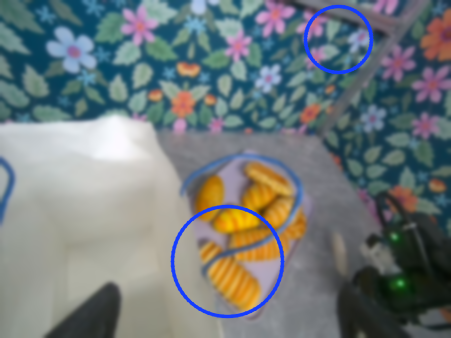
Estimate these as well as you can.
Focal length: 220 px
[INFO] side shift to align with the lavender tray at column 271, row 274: 10 centimetres to the right
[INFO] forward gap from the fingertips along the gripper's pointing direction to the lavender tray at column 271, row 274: 28 centimetres
